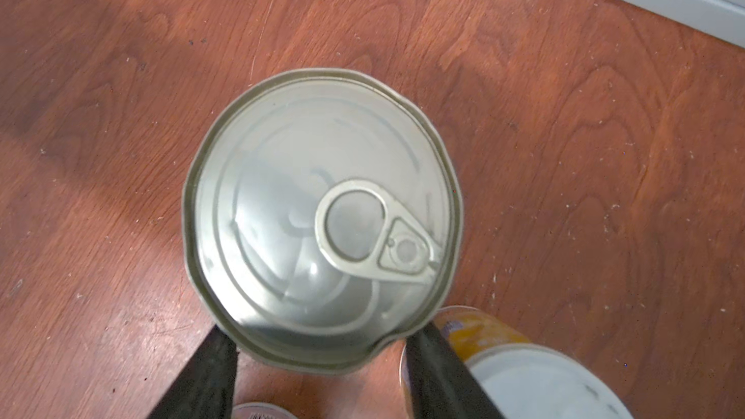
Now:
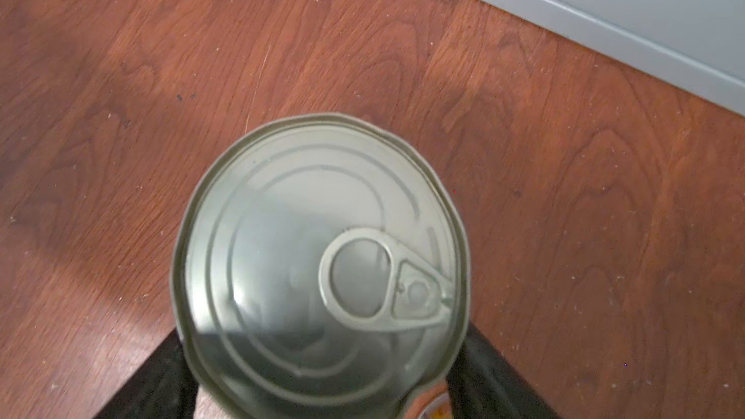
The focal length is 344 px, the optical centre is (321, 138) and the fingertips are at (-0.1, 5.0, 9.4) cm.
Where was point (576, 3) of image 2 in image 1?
out of view
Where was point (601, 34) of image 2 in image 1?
out of view
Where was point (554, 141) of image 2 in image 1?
[551, 77]
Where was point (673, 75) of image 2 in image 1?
[677, 12]
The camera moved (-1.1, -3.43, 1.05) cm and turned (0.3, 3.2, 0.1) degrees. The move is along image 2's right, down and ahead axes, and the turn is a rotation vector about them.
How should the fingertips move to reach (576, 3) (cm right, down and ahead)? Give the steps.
In image 1: out of view, so can't triangulate
Depth ≈ 19.1 cm
Right of the camera ≈ 14.2 cm
Down from the camera ≈ -7.1 cm
Offset = (right, down, depth) - fingertips = (14.2, -7.1, 19.1) - (-0.1, 5.0, 9.4) = (14.3, -12.1, 9.7) cm
Between the fingers? no
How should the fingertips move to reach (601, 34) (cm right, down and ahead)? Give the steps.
In image 1: out of view, so can't triangulate
Depth ≈ 19.9 cm
Right of the camera ≈ 16.3 cm
Down from the camera ≈ -5.7 cm
Offset = (right, down, depth) - fingertips = (16.3, -5.7, 19.9) - (-0.1, 5.0, 9.4) = (16.4, -10.7, 10.5) cm
Between the fingers? no
